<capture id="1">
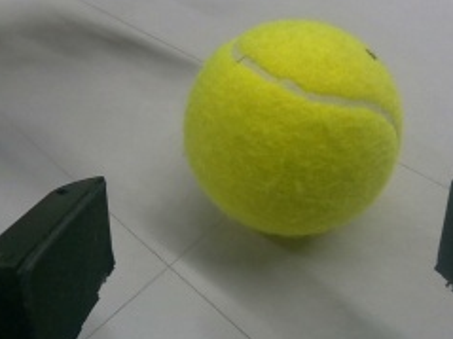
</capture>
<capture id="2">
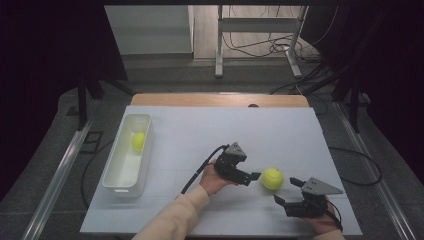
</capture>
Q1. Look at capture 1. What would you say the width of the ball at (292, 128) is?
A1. About 0.061 m.

